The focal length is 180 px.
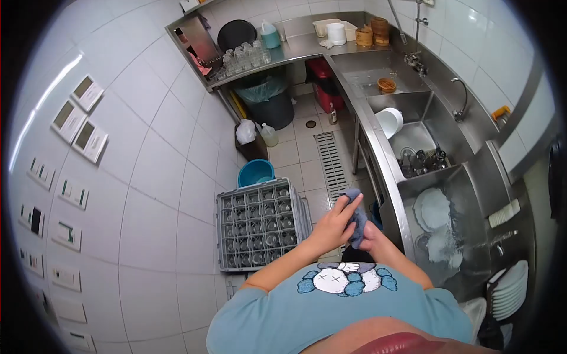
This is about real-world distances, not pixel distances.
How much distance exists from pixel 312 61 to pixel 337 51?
291 millimetres

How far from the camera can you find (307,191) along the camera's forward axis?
1.627 metres

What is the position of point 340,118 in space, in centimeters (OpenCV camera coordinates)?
(58.0, -63.8, 185.1)

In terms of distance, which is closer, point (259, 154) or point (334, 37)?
point (334, 37)

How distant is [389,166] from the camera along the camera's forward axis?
2.044 feet

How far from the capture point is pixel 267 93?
1.495 metres

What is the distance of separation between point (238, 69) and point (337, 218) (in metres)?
1.377

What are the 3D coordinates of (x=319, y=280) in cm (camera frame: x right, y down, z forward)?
(5.8, 18.6, 28.5)

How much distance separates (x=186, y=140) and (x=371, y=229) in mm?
1005

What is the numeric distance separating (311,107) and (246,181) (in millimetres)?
1169

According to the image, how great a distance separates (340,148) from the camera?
68.52 inches

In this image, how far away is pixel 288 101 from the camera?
185.7 cm

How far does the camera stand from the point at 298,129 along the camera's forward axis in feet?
6.437

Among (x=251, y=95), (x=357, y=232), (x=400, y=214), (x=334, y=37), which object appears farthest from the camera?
(x=251, y=95)

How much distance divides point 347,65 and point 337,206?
1416 millimetres

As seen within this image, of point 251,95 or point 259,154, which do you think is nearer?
point 251,95

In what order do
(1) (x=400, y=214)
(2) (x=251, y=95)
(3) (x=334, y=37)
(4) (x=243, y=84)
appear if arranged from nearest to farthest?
(1) (x=400, y=214) → (3) (x=334, y=37) → (2) (x=251, y=95) → (4) (x=243, y=84)

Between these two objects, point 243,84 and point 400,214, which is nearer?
point 400,214

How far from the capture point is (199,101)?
109.4 centimetres

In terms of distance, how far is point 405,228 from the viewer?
0.501 m

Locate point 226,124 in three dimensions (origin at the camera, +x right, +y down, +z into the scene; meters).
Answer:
(-0.529, -0.468, 1.489)

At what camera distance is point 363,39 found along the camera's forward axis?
105.7cm

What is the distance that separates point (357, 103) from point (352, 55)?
0.873 metres
